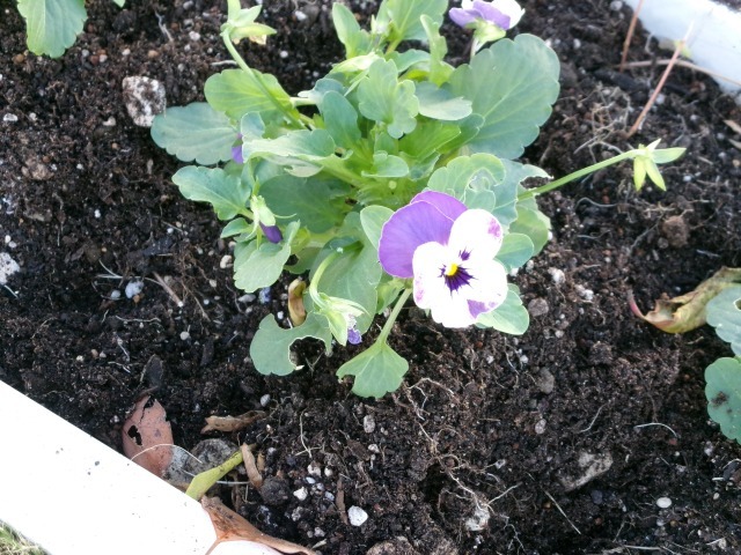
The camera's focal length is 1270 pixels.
depth order the pansy petal at (438, 288) vs the green stem at (578, 175) - farther:
green stem
true length of the pansy petal at (438, 288) (cm):
3
the green leaf at (508, 93) measured width (cm):
4
depth of the green leaf at (508, 93) (cm):
47
the purple and white pansy flower at (446, 257) est. width (cm):
4
